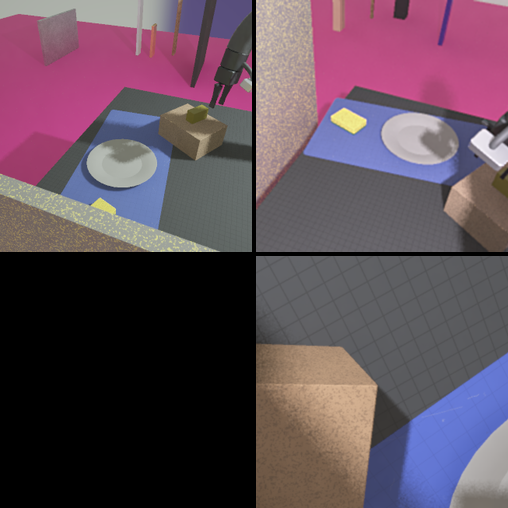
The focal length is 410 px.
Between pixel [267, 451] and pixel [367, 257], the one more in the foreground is pixel [267, 451].
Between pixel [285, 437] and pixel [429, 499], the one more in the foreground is pixel [285, 437].
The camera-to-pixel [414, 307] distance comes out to 332 millimetres.
